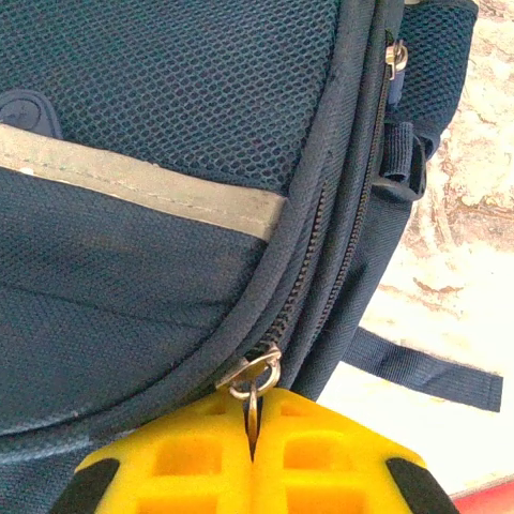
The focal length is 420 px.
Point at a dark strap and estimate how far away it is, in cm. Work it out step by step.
Pixel: (408, 368)
Edges: (418, 390), (430, 356)
Apparent span = √((430 - 418)² + (390 - 356)²) = 36 px
True span ≈ 2.4 cm
Distance from the camera = focal length · true span / apparent span = 420 · 2.4 / 36 = 28.0 cm
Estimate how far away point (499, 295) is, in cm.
29.4
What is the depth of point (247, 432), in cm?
7.2
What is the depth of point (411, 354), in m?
0.270
